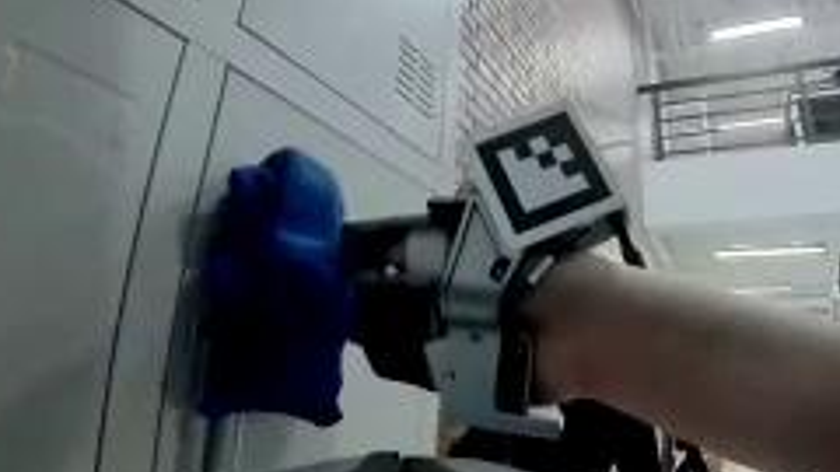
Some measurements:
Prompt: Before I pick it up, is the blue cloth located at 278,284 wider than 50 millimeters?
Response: yes

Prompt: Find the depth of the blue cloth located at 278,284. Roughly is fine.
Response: 26 centimeters

